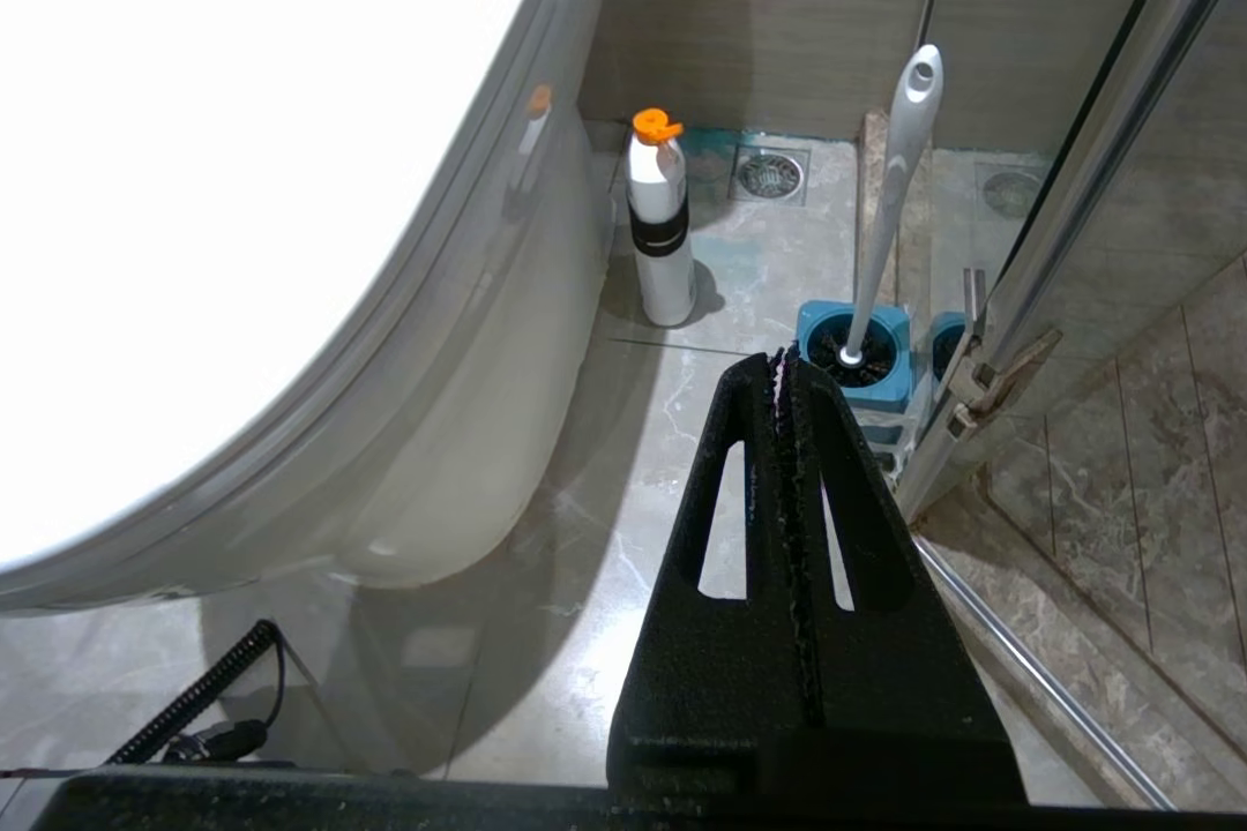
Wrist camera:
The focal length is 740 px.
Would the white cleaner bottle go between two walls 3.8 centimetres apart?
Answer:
No
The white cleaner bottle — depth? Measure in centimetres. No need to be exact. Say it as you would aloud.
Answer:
Sixty-four centimetres
